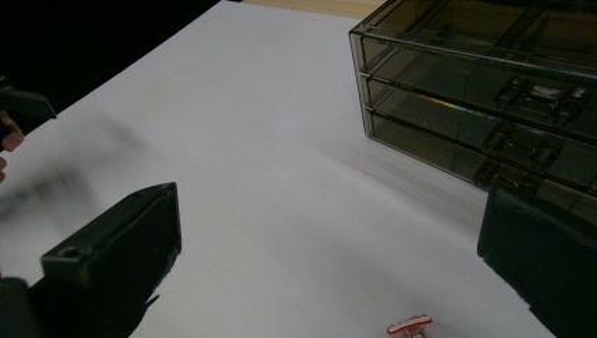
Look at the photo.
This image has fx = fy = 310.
Query: Give me the difference in range between the spot at pixel (365, 214) and the spot at pixel (470, 109), the first being farther.
Result: Roughly 2.0 in.
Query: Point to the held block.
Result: I can't see the held block here.
Query: The spot at pixel (135, 103) and the spot at pixel (556, 138): which one is nearer to the camera?
Result: The spot at pixel (556, 138).
Query: Depth reading at the chest at pixel (486, 106)?
Result: Roughly 6.9 in.
Query: Where in the image can you see the trinket?
Result: (409, 324)
